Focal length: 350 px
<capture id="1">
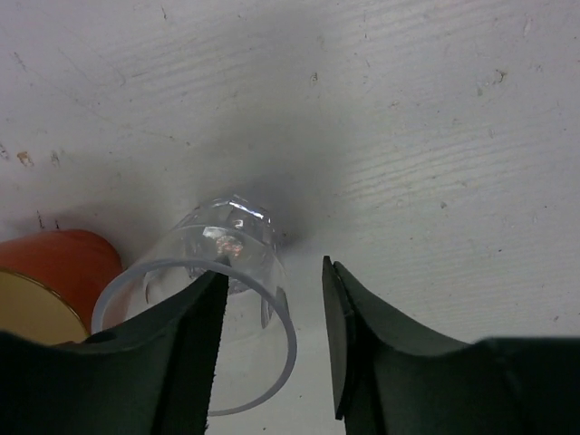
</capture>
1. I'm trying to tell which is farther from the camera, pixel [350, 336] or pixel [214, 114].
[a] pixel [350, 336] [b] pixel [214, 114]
[b]
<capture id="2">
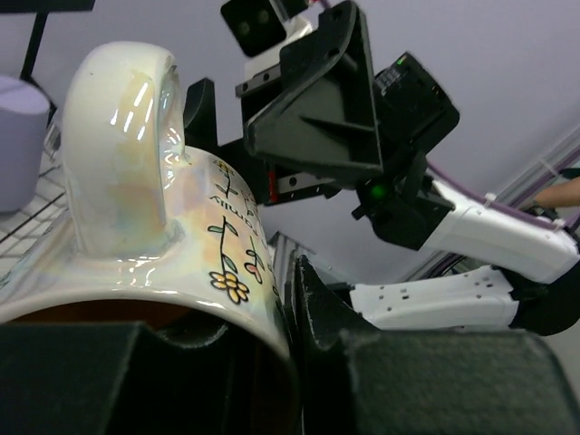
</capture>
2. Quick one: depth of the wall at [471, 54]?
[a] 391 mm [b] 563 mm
[b]
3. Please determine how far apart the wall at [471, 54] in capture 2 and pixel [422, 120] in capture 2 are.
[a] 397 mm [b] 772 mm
[a]
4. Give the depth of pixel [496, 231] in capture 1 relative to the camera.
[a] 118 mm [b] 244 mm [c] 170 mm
[c]
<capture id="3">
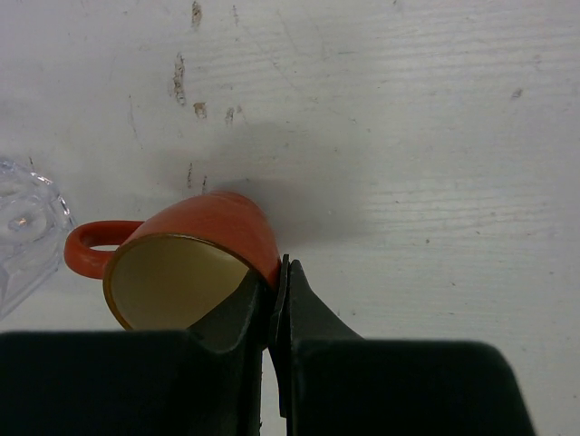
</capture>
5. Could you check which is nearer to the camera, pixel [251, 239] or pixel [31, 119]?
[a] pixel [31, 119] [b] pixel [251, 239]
[b]
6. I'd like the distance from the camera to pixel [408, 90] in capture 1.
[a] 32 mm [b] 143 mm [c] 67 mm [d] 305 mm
[b]
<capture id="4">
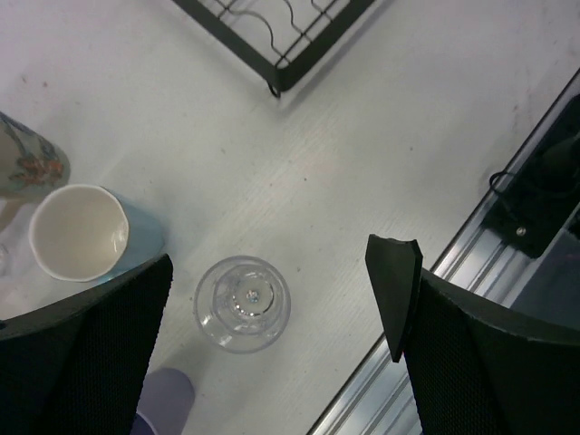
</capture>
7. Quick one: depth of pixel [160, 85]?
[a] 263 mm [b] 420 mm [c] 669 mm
[b]
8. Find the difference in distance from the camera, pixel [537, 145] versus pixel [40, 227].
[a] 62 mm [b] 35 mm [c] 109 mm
[c]
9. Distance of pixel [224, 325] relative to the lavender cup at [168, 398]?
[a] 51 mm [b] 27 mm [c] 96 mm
[c]
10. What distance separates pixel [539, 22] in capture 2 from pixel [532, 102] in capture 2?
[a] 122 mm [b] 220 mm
[a]
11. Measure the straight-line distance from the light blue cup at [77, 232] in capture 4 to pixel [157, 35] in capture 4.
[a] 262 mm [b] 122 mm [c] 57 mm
[a]
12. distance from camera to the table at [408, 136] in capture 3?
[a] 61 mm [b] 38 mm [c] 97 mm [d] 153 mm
[d]
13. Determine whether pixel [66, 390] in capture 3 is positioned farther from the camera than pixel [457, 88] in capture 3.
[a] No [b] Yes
[a]
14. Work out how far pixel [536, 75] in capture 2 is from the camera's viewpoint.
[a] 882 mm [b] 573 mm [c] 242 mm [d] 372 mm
[b]
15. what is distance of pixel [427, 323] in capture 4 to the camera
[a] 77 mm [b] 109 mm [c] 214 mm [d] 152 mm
[b]
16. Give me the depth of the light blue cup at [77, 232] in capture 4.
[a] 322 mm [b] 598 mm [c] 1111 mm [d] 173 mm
[a]
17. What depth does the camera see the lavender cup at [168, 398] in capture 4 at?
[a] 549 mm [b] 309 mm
[b]
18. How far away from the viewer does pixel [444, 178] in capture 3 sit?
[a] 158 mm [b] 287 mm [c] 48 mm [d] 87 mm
[a]
